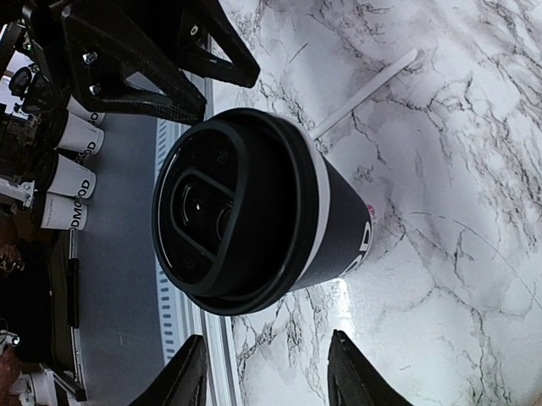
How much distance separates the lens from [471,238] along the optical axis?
0.488 ft

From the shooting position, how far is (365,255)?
0.186m

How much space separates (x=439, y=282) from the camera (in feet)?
0.512

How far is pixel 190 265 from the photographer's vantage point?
0.112 metres

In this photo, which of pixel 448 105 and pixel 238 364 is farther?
pixel 238 364

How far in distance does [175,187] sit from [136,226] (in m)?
0.315

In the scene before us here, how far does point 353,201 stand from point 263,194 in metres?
0.079

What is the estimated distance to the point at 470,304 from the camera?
0.460 ft

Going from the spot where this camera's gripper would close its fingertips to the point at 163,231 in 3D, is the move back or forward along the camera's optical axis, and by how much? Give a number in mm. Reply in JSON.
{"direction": "forward", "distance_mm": 34}

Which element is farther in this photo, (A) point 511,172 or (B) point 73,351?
(B) point 73,351

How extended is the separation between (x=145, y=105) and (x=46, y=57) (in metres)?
0.064

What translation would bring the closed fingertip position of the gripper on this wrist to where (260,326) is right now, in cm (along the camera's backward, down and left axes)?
(-13.8, 5.3, 0.4)

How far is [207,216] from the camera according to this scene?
0.379 feet

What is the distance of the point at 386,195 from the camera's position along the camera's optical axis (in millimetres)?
190

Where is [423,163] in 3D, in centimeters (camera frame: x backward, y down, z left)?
(-17.7, -2.6, -10.9)

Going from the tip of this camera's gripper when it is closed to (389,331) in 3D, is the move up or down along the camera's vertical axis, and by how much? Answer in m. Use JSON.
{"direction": "down", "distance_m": 0.034}

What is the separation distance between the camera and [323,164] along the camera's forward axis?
0.362 ft

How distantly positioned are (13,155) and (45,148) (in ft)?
8.852

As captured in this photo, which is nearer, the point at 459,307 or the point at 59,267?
the point at 459,307

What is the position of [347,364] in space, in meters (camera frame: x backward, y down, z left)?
(-0.071, 0.046, -0.024)

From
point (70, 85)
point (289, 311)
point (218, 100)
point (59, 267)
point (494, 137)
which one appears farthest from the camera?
point (59, 267)

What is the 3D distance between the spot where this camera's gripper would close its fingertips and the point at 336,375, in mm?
26

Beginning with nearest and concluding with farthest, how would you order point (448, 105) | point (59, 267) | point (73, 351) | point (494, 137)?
1. point (494, 137)
2. point (448, 105)
3. point (73, 351)
4. point (59, 267)

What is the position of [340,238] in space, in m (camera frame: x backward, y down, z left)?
(-0.128, 0.016, -0.034)

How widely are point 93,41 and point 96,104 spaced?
0.043 meters

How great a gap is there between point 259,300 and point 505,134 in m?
0.184

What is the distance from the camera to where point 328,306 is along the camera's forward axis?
0.657 ft
